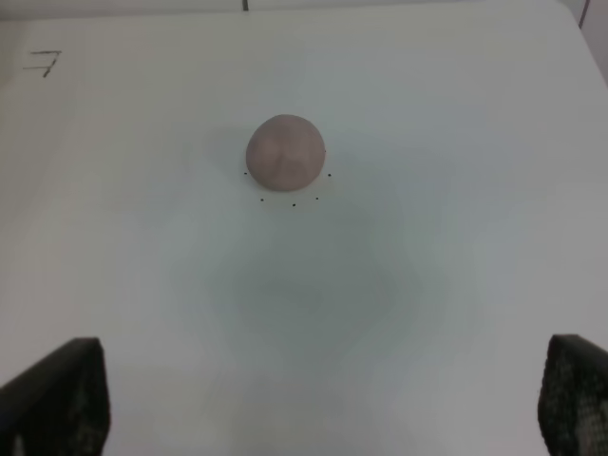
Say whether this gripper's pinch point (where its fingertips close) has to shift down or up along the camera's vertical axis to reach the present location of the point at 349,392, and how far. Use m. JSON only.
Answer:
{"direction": "down", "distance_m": 0.077}

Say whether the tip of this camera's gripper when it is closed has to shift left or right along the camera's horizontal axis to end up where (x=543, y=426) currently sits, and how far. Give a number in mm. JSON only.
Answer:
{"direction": "right", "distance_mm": 46}

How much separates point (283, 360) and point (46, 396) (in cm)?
31.6

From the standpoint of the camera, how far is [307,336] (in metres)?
0.412

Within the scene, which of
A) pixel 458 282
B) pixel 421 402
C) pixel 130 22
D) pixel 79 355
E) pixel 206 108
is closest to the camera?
pixel 79 355

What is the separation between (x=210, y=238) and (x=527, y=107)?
32.4cm

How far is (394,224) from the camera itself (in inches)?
18.59

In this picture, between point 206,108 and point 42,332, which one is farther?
point 206,108

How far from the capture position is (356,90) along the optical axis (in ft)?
1.935

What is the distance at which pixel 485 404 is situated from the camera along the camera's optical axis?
371 mm

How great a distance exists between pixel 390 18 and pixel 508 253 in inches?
13.80

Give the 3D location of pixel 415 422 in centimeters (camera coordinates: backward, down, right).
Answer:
(-36.7, 12.1, 7.2)

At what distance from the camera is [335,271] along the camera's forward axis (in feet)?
1.467

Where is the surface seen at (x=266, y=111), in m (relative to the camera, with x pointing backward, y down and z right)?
(-0.581, -0.122, -0.036)

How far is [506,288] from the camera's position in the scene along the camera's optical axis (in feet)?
1.392

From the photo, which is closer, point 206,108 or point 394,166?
point 394,166

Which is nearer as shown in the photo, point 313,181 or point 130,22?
point 313,181

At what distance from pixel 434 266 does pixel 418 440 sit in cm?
13.5

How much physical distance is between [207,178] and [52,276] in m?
0.155

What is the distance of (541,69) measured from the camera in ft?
1.917

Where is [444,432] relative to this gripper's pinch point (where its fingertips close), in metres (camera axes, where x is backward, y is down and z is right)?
(-0.242, 0.095, 0.084)

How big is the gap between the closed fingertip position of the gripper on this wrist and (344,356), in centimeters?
28.7

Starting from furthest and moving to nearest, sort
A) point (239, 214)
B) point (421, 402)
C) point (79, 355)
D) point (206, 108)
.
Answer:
point (206, 108)
point (239, 214)
point (421, 402)
point (79, 355)

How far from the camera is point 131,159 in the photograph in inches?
21.69

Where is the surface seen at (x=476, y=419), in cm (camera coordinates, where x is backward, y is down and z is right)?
(-36.5, 11.9, 11.0)

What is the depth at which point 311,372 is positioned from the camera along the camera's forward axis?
39.4 cm

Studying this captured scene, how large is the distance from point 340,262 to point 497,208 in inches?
5.47
